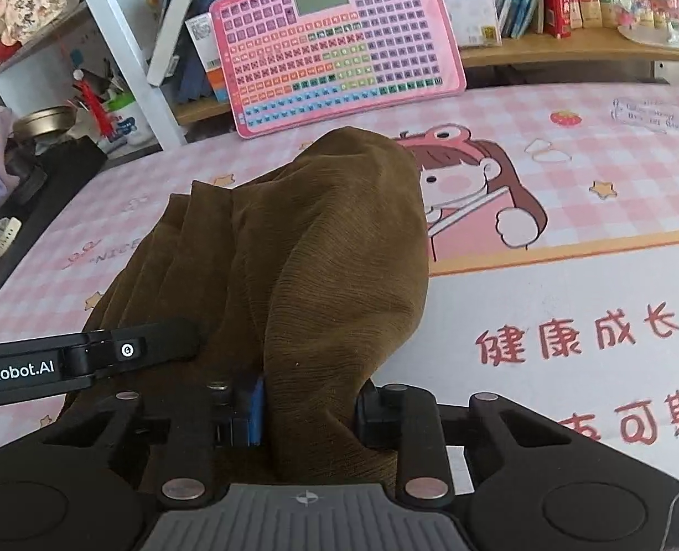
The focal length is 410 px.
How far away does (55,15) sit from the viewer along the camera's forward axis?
446 mm

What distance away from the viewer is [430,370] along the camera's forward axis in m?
0.228

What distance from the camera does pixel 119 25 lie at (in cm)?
46.3

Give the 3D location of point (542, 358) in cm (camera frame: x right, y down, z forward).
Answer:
(11.6, 4.7, 21.2)

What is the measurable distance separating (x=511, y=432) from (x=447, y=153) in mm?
352

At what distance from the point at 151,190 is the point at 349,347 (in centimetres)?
49.5

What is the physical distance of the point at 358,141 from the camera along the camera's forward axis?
187 millimetres

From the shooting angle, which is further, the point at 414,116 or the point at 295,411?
the point at 414,116

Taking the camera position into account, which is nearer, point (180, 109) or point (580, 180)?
point (580, 180)

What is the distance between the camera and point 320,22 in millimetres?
472

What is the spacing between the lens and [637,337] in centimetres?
19.9

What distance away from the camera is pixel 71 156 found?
2.034 ft

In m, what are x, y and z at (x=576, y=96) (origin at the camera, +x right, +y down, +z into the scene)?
(0.300, -0.219, 0.419)

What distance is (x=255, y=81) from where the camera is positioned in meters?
0.509

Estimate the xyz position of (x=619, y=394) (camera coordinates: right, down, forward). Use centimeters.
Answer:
(15.4, 6.4, 18.1)

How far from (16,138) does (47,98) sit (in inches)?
9.50

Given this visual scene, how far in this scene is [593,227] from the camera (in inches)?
10.55

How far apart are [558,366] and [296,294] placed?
165mm

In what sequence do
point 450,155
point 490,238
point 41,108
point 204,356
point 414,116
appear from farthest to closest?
1. point 41,108
2. point 414,116
3. point 450,155
4. point 490,238
5. point 204,356

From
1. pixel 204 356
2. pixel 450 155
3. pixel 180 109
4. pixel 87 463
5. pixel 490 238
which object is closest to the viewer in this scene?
pixel 87 463

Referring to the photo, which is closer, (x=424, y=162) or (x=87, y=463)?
(x=87, y=463)

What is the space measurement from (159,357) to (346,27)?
49.3 centimetres

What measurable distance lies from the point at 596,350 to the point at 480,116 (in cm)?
31.4
